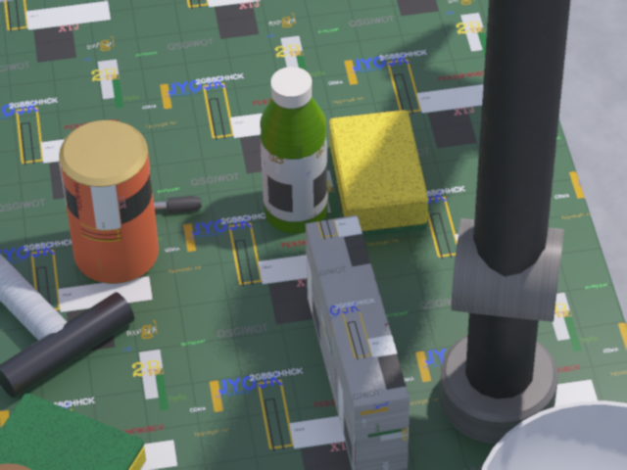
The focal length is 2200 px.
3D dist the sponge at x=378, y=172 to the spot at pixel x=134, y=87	0.24 m
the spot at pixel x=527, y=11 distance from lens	1.31 m
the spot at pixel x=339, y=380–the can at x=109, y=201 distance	0.22 m
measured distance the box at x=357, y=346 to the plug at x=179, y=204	0.26 m
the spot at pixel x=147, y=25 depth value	1.89 m
